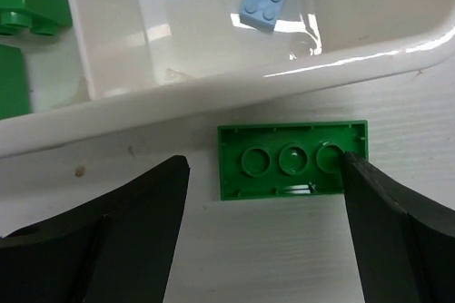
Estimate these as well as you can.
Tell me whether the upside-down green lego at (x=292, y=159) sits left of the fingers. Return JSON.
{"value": false}
